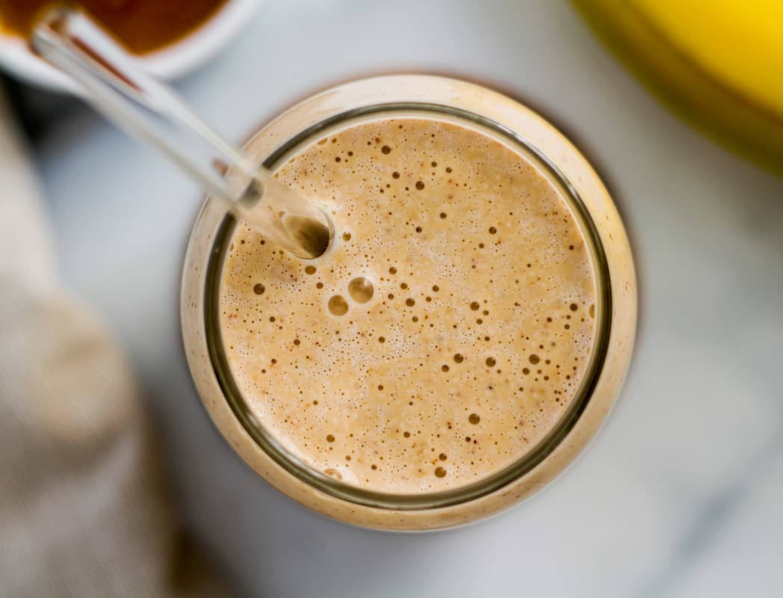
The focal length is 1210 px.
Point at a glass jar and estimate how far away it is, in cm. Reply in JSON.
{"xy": [601, 259], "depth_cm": 22.1}
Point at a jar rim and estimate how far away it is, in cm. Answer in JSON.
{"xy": [466, 489], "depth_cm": 22.1}
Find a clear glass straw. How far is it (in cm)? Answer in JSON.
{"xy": [178, 131], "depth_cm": 18.6}
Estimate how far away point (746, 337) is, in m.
0.239
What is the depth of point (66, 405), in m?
0.232
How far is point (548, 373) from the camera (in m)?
0.222
